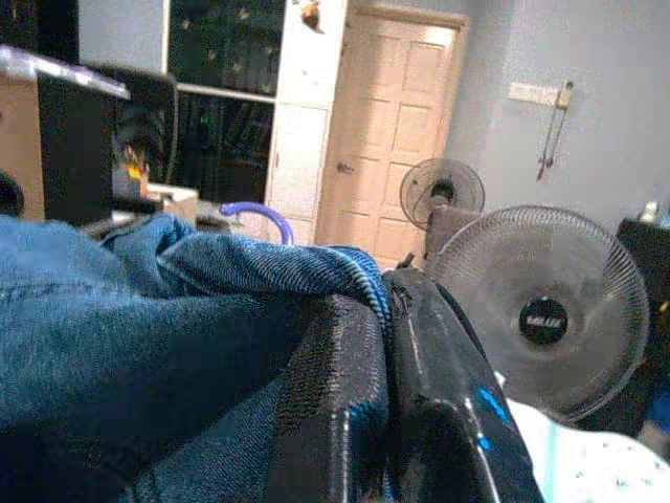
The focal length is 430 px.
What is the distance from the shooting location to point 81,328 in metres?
0.087

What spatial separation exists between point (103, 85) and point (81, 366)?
1137 mm

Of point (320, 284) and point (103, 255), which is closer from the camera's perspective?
point (320, 284)

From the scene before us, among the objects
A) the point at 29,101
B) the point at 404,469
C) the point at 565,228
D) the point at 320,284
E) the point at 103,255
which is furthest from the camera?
the point at 29,101

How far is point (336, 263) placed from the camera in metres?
0.078

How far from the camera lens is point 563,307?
2.064ft

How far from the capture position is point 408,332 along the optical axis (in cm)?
6.5

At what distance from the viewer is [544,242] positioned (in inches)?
24.65

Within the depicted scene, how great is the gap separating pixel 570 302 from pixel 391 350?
65.3cm

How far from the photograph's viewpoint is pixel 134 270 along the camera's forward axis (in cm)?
10.2

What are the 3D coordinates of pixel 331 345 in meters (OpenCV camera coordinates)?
(-0.001, 0.014, 0.062)

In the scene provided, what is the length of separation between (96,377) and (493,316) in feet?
2.048

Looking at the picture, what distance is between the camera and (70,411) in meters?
0.096

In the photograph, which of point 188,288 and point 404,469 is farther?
point 188,288

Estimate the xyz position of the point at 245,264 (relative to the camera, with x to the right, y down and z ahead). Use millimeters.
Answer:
(-19, 3, 88)

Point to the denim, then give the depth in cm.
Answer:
[241, 272], 8.8 cm

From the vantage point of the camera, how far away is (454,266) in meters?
0.626
